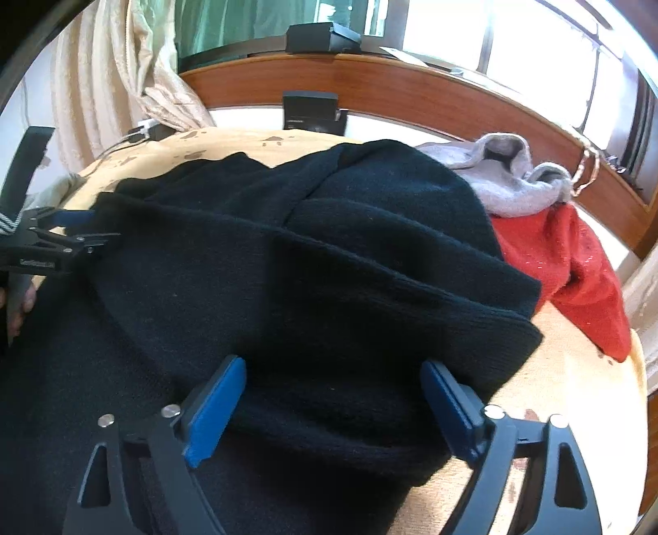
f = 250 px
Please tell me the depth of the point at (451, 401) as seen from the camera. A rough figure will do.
Measured from the camera, the point at (451, 401) is 7 centimeters away.
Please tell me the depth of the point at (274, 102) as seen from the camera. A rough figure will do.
Measured from the camera, the point at (274, 102) is 39 centimeters away.
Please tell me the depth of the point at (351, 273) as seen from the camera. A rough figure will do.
Measured from the camera, the point at (351, 273) is 11 centimeters away.
